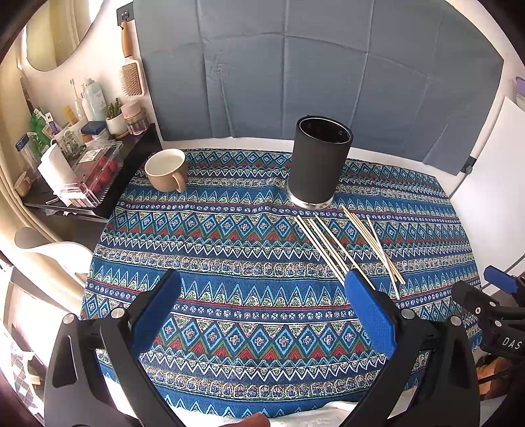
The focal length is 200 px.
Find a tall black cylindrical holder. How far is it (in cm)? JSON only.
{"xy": [303, 183], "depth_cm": 39.2}
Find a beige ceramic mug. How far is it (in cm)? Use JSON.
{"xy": [172, 162], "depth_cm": 44.3}
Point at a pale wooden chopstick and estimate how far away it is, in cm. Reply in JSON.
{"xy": [310, 236], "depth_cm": 38.5}
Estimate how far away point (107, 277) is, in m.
0.304
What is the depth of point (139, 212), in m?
0.405
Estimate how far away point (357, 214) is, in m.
0.421
